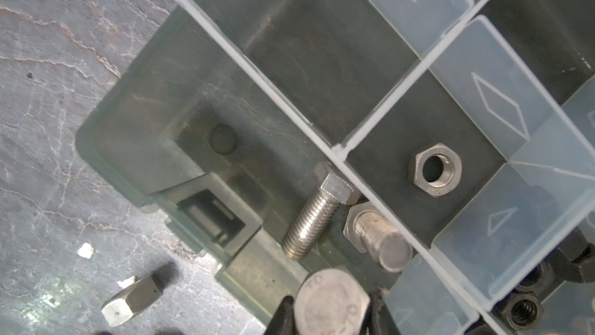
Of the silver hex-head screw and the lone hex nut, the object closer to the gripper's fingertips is the silver hex-head screw.
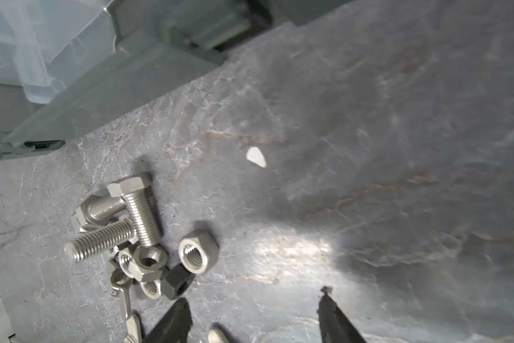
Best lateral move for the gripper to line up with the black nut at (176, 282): left.
